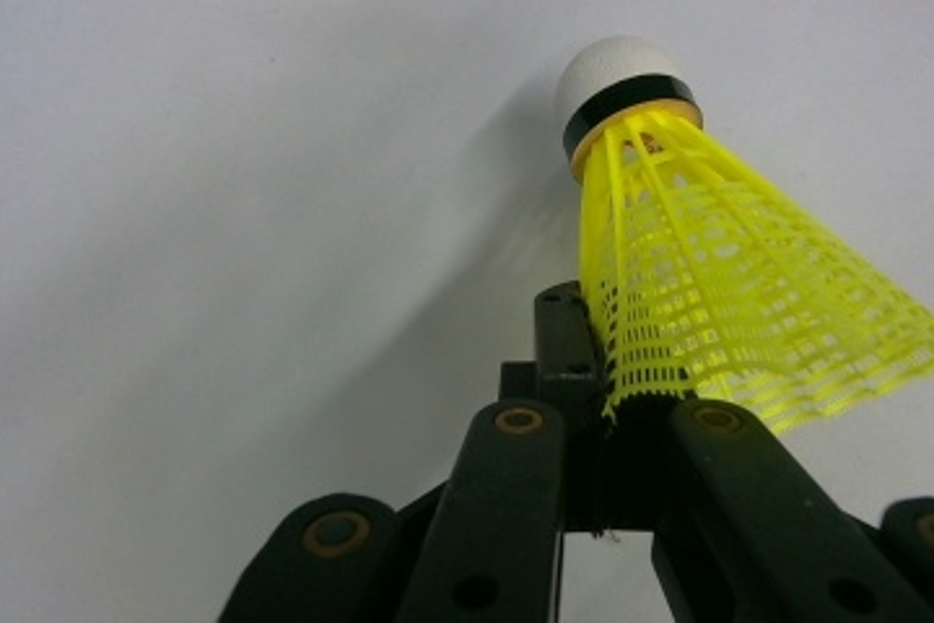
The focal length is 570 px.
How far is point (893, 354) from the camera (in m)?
0.082
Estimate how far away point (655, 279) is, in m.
0.088
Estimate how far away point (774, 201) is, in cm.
8.9
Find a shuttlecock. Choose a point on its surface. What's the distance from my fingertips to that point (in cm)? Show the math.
Where the fingertips would meet: at (580, 349), depth ≈ 11.4 cm
Shuttlecock: at (748, 317), depth ≈ 8.6 cm
Forward = object depth - fingertip depth = 8.6 - 11.4 = -2.8 cm
Right of the fingertips ≈ 2.3 cm
Down from the fingertips ≈ -0.7 cm
Distance = √(forward² + right² + down²) = √((-2.8)² + 2.3² + (-0.7)²) = 3.7 cm
